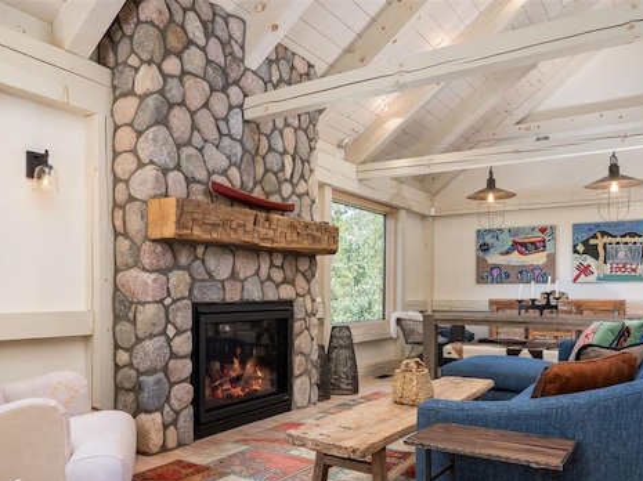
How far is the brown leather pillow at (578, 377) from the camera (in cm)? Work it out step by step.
Opposite edges: (535, 383), (637, 366)
Actual size ~ 37.3 cm
Apparent size = sqrt((637 - 535)**2 + (383 - 366)**2) = 103 px
Focal length ~ 560 px
Depth = focal length * actual size / apparent size = 560 * 37.3 / 103 = 202.8 cm
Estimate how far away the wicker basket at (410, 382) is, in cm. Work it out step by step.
Opposite edges: (412, 358), (412, 406)
Actual size ~ 26.7 cm
Apparent size = 406 - 358 = 48 px
Depth = focal length * actual size / apparent size = 560 * 26.7 / 48 = 311.5 cm
